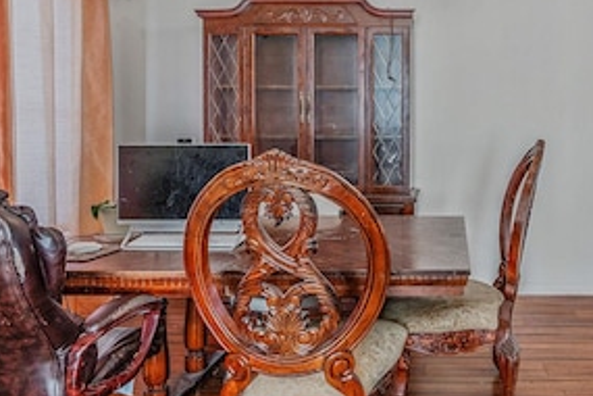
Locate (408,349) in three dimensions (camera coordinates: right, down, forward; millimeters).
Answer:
(395, 511, 2069)

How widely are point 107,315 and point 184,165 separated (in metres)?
0.70

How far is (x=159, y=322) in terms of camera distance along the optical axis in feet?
6.77

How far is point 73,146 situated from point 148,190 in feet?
3.47

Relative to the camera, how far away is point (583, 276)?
3605mm

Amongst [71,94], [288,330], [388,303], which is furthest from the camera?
[71,94]

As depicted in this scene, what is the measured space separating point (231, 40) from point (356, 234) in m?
1.84

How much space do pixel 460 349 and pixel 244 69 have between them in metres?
2.19

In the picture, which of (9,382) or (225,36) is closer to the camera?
(9,382)

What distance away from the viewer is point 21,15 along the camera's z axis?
9.81ft

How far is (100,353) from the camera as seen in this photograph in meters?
1.88

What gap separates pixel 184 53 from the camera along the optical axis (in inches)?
162

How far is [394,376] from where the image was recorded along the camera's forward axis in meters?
2.16

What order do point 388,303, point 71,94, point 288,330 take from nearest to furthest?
point 288,330
point 388,303
point 71,94

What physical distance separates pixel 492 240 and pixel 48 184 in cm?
250

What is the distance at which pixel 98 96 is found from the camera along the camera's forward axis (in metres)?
3.43

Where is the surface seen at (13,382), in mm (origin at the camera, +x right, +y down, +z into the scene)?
(-688, 455, 1792)

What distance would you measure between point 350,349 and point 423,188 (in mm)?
2375

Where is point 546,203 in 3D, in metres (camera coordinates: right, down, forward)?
(1.60, 0.04, 3.62)

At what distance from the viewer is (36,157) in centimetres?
306

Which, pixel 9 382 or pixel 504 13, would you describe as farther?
pixel 504 13

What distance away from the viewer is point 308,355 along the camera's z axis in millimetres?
1587

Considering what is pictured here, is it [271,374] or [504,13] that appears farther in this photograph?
[504,13]
